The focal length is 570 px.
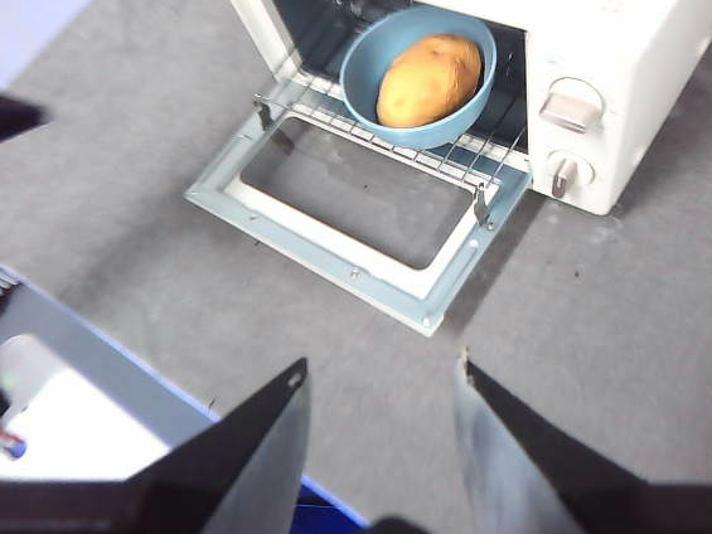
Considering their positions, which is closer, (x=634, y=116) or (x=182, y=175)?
(x=634, y=116)

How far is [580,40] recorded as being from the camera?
1.021 ft

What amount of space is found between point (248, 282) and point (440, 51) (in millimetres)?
276

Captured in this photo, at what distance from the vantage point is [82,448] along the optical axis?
515 millimetres

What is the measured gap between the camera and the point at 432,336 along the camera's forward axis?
1.565 feet

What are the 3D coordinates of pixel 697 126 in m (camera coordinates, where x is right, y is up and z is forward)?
(0.300, 0.124, 0.487)

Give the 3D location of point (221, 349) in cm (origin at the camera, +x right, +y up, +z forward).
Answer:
(-12.3, -7.5, 52.6)

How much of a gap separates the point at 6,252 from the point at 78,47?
0.311 meters

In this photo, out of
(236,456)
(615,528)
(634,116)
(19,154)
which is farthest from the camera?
(19,154)

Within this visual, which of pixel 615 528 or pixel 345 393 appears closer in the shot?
pixel 615 528

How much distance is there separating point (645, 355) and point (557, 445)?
37.9cm

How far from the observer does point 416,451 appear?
0.439m

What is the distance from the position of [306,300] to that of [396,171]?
0.156 metres

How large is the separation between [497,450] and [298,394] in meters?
0.038

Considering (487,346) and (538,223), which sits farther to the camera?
(538,223)

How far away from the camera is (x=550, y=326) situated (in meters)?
0.450

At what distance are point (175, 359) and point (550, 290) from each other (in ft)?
1.115

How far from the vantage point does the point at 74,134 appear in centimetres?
71.1

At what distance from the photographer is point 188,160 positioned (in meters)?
0.644

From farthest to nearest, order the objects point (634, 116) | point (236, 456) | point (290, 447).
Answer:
point (634, 116) → point (290, 447) → point (236, 456)

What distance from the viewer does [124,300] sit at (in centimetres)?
58.0

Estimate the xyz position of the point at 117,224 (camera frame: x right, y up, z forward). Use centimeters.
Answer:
(-25.6, 4.6, 62.8)

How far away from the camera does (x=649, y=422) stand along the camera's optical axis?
399 millimetres
